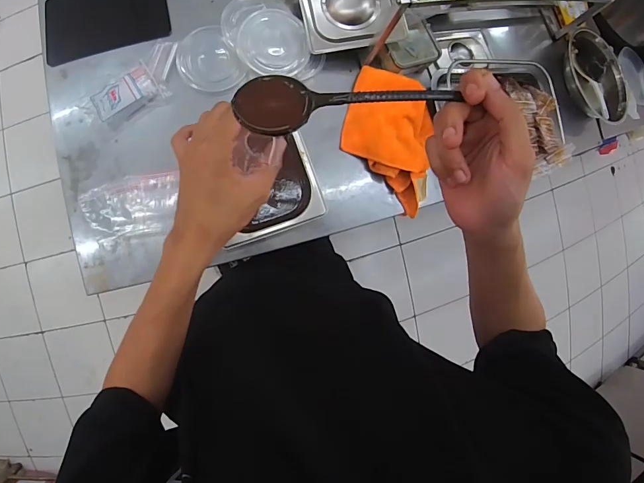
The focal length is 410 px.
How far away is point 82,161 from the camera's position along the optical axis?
60.5cm

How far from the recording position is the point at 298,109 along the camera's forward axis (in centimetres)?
24.9

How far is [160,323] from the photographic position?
14.20 inches

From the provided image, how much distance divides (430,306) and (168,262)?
1.475 metres

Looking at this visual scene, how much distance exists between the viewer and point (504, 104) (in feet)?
0.821

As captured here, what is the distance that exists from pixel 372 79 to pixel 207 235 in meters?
0.471

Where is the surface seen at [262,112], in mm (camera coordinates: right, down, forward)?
(-35, -81, 244)

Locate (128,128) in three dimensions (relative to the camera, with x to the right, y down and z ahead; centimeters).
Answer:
(-33.1, -19.7, 62.5)

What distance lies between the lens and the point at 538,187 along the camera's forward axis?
71.97 inches

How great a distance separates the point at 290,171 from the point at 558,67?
31.00 inches

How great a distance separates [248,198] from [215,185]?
3.2 centimetres

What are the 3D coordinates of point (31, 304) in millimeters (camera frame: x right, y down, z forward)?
(-1168, 293, 1341)

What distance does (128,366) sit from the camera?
1.221 ft

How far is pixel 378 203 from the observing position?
720 millimetres

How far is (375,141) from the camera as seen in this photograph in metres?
0.681

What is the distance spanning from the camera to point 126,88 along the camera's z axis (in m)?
0.598
